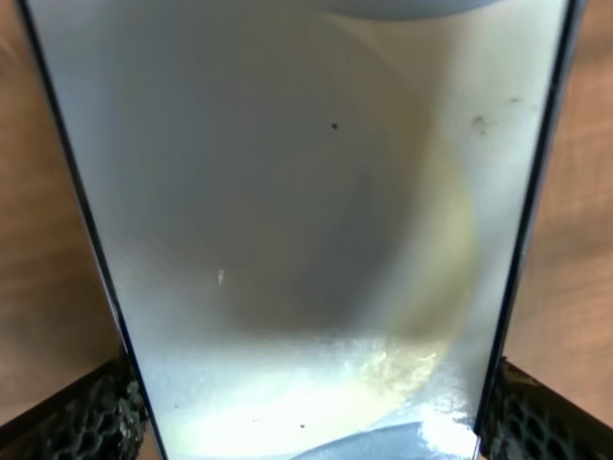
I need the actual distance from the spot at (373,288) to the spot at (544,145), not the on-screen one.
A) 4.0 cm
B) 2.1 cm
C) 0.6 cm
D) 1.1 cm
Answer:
A
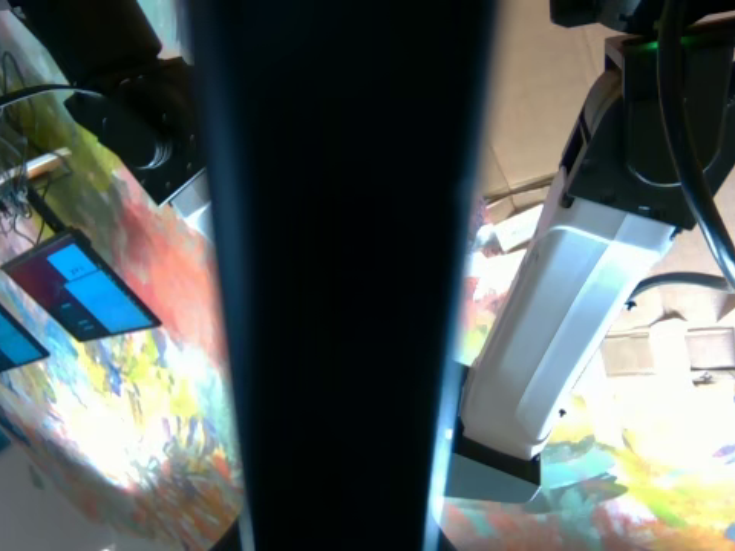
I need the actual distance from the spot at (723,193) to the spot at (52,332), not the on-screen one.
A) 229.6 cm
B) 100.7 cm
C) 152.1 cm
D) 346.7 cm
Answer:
A
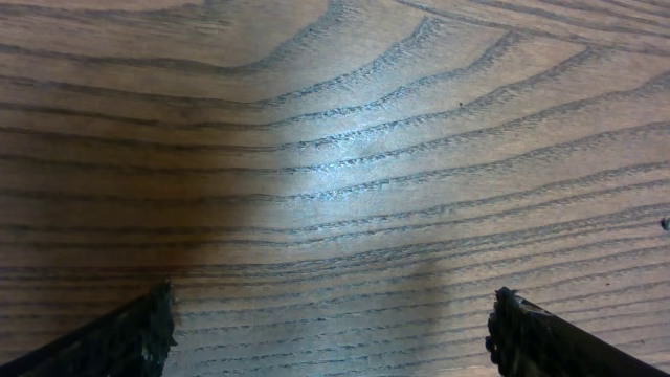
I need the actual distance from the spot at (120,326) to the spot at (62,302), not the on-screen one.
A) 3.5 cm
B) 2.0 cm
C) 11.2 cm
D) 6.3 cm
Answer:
A
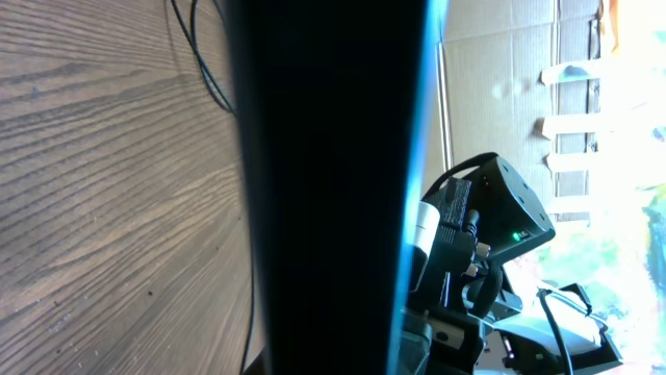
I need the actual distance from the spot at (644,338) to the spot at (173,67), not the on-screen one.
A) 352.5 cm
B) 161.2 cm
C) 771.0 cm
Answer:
B
